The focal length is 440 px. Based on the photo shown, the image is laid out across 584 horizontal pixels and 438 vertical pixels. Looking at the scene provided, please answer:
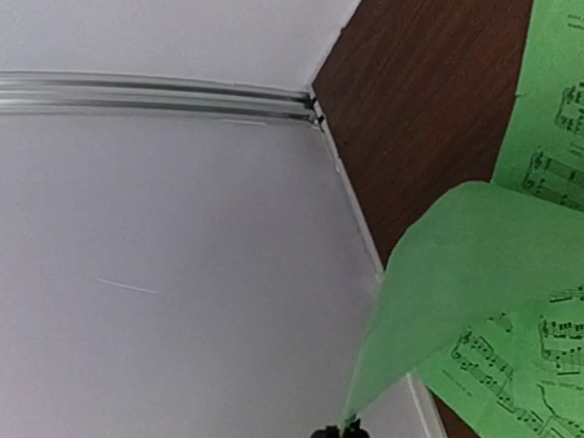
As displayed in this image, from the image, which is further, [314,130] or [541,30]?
[314,130]

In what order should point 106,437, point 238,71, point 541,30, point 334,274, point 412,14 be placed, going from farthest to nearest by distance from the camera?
point 238,71, point 334,274, point 412,14, point 106,437, point 541,30

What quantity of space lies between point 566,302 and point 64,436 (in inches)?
13.13

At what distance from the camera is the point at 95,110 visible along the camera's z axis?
0.408 metres

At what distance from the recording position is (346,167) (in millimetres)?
404

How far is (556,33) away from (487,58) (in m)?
0.056

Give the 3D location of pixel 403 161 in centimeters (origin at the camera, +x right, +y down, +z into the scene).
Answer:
(8.7, -4.6, 33.3)

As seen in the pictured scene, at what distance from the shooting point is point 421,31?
30.8 cm

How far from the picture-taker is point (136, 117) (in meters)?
0.429

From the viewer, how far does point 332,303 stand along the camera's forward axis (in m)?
0.400

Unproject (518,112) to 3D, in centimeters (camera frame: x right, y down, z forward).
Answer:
(13.5, -6.5, 23.2)

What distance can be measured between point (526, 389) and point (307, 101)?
0.393m

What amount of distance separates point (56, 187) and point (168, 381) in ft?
0.642

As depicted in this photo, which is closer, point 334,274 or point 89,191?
point 89,191

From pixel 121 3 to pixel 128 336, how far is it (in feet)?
0.927

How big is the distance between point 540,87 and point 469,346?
0.567 feet

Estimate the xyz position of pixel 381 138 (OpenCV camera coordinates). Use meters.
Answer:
(0.075, -0.068, 0.357)

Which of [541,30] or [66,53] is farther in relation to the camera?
[66,53]

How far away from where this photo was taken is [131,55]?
39.3 cm

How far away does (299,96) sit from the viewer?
502 mm

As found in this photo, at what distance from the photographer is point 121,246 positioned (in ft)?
1.148

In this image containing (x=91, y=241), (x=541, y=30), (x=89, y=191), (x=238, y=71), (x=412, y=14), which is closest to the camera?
(x=541, y=30)

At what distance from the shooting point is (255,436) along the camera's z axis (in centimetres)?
30.8
